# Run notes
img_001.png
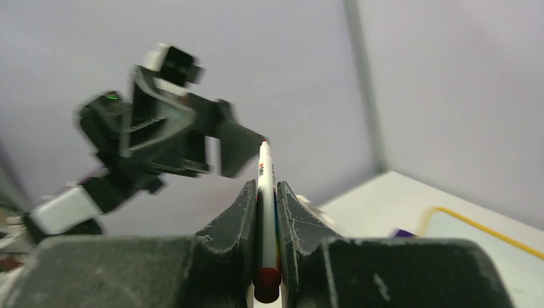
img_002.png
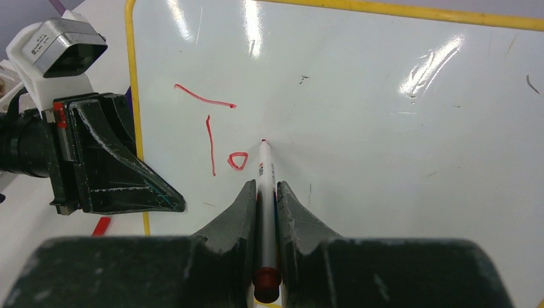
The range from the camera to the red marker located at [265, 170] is 16.2 cm.
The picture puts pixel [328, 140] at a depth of 20.2 cm.
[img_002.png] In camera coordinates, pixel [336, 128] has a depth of 19.7 cm.
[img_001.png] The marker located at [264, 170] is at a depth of 16.7 cm.
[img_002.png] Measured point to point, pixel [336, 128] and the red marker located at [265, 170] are 6.7 cm apart.
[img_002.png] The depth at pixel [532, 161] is 17.9 cm.
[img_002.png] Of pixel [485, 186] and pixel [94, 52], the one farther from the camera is pixel [94, 52].
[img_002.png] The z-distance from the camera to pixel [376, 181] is 20.7 cm.
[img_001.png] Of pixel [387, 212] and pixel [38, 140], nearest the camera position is pixel [38, 140].
